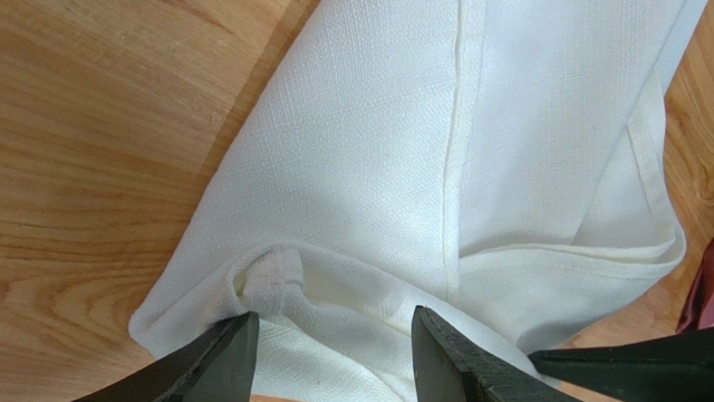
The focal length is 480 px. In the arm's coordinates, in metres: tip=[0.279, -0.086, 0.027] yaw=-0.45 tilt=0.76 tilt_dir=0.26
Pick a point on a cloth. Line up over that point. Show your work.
Cloth: pixel (436, 180)
Where the gripper would land: (317, 304)
Gap right in the image ≈ 0.057 m
Gap up in the image ≈ 0.032 m
Image right, in the arm's axes = (cos(yaw), sin(yaw)) = (cos(-0.45), sin(-0.45)) = (0.900, -0.435)
Image up, in the arm's axes = (-sin(yaw), cos(yaw)) = (0.435, 0.900)
Move = gap right * image right + gap up * image up = 0.057 * (0.900, -0.435) + 0.032 * (0.435, 0.900) = (0.065, 0.004) m
Target = tip + move = (0.279, -0.086) + (0.065, 0.004) = (0.344, -0.082) m
Length of the move = sqrt(0.065^2 + 0.004^2) = 0.065 m
Lined up before moving (within 0.02 m)? 0.065 >= 0.02, so no
